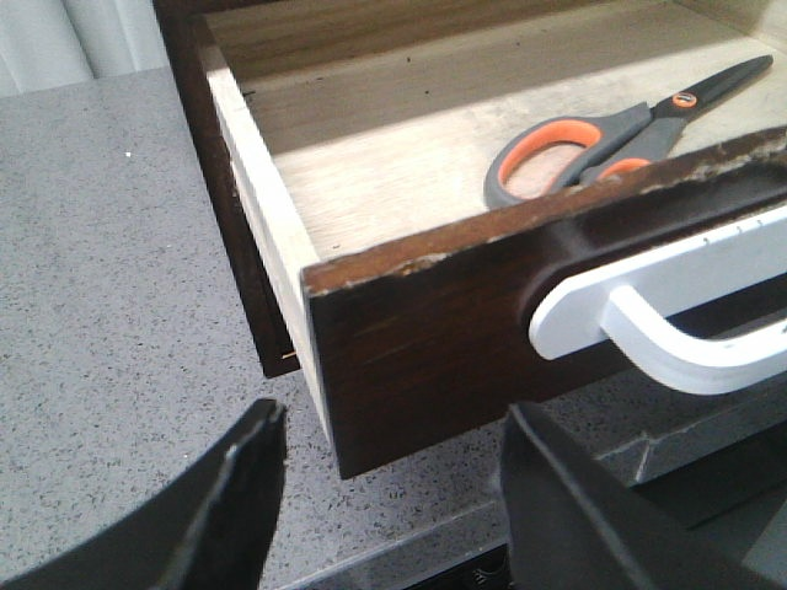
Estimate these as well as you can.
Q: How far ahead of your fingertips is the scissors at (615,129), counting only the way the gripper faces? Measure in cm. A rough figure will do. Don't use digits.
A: nineteen centimetres
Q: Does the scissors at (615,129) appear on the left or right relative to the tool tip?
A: right
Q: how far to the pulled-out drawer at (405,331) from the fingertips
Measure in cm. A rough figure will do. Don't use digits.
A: three centimetres
